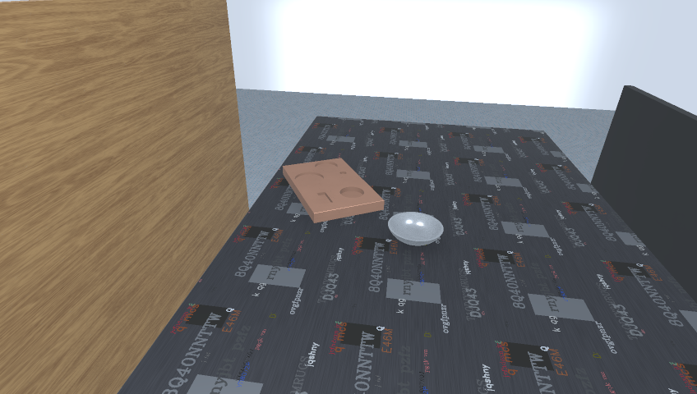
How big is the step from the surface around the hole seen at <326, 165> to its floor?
0.2in

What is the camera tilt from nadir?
62 deg

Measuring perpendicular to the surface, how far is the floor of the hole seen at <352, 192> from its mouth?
0.3in

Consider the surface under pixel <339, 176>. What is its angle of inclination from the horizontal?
3 deg

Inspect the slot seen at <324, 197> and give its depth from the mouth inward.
0.2in

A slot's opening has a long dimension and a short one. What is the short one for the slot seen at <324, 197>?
0.6in

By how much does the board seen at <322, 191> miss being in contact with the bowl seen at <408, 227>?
2.0in

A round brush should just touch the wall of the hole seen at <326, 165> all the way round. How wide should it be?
1.8in

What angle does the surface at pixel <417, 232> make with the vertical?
89 deg

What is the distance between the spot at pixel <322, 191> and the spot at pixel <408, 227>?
6.5in

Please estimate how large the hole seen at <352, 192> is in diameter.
1.6in

